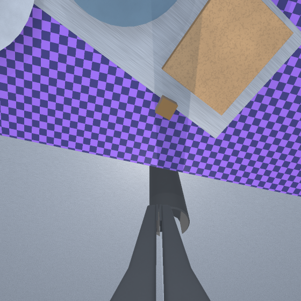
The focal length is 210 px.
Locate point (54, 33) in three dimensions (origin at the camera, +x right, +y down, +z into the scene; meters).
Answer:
(-0.152, -0.185, 0.340)

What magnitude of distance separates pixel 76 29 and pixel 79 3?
41 millimetres

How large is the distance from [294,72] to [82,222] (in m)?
1.627

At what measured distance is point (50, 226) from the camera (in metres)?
1.651

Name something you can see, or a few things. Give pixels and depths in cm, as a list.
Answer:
- block [166,107]: 36.0 cm
- box [226,50]: 31.7 cm

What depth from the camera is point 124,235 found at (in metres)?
1.690

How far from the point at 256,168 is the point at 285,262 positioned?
1.896 meters

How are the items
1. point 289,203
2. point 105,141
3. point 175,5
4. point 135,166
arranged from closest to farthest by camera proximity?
1. point 175,5
2. point 105,141
3. point 135,166
4. point 289,203

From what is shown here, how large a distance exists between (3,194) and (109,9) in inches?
64.95

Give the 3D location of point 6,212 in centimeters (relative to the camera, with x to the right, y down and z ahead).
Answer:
(-106.7, 45.6, 159.1)

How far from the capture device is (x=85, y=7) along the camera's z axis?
1.002 ft

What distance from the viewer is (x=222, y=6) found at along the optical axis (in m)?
0.295

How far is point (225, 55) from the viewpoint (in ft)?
1.051

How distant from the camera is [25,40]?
13.51 inches

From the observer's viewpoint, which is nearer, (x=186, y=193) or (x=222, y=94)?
(x=222, y=94)

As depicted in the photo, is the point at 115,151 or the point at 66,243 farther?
the point at 66,243

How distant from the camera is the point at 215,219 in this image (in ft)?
5.339

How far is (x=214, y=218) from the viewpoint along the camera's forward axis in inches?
63.98
